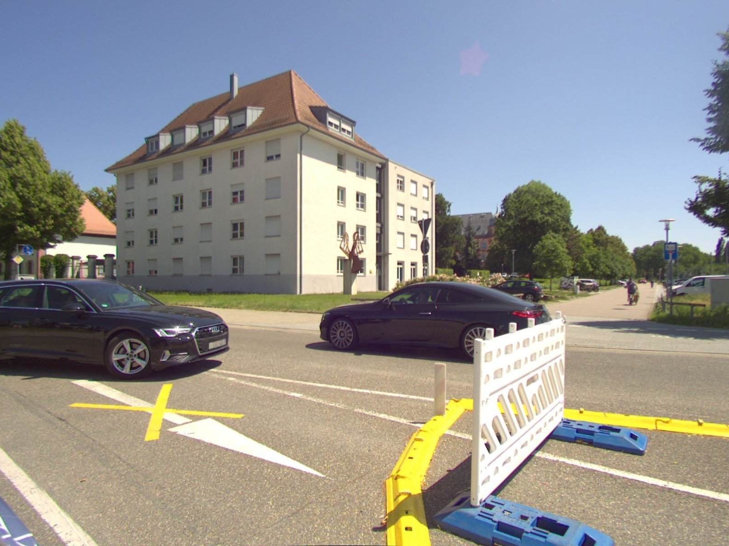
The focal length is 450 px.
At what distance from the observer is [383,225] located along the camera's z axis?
42334 millimetres

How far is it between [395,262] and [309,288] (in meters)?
13.0

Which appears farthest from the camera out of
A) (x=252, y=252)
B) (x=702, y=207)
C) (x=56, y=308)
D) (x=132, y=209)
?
(x=132, y=209)

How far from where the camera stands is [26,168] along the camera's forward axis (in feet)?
89.6

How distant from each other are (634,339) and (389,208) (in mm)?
35817

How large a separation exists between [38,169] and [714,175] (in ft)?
114

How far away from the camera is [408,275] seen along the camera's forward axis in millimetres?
44924

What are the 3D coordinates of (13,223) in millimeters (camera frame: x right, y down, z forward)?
(-20796, -2885, 26147)

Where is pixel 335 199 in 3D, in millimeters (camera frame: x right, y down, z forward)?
(-2271, -5531, 34759)

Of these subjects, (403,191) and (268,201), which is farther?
(403,191)

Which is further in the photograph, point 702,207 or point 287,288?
point 287,288

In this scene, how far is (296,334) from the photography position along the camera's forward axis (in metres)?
12.7

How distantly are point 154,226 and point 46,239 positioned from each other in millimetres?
12521

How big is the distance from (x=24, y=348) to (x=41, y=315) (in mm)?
573

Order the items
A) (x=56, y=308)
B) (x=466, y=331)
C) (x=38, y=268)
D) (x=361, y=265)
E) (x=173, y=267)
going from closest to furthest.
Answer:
(x=56, y=308) → (x=466, y=331) → (x=361, y=265) → (x=173, y=267) → (x=38, y=268)

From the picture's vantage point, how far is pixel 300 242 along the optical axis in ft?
103

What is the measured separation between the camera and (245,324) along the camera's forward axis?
1585cm

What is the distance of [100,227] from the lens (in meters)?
59.5

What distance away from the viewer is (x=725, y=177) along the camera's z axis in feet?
53.4

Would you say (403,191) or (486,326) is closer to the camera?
(486,326)

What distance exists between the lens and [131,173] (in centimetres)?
4252

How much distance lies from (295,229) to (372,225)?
31.9ft

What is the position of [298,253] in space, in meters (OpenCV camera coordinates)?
(-4.60, -1.32, 31.23)
